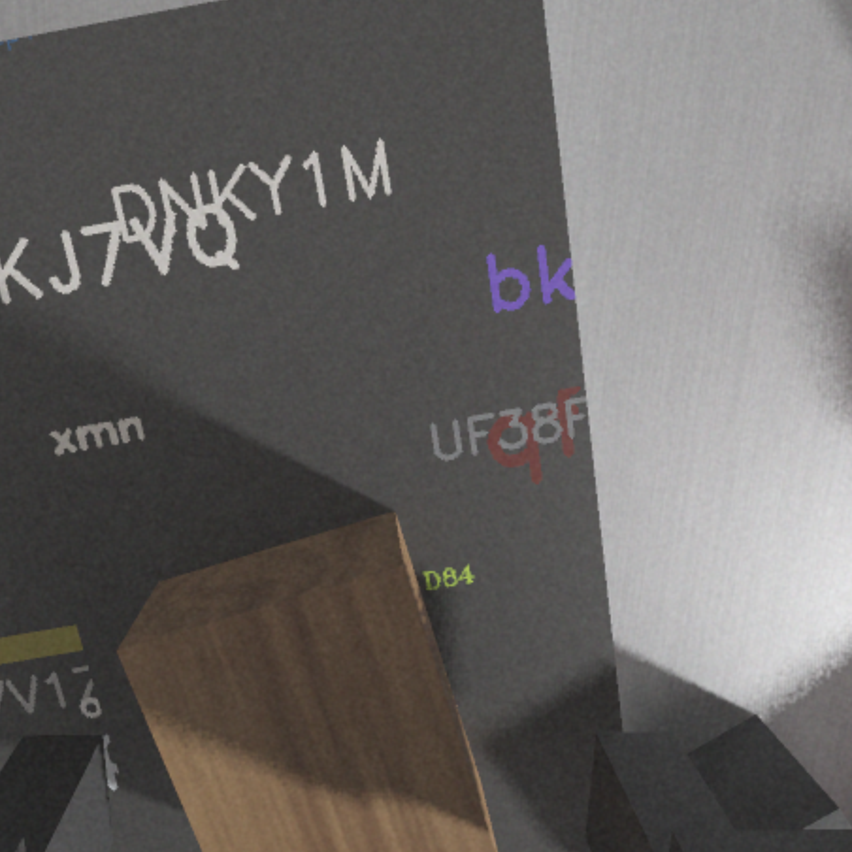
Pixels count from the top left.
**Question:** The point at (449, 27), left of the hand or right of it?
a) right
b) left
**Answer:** a

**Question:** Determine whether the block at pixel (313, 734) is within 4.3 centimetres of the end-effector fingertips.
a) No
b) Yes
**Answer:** b

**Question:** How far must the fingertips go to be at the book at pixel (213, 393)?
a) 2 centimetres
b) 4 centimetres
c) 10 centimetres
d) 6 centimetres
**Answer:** d

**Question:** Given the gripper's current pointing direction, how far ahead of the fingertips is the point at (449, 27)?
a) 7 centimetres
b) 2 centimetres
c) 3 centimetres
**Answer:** b

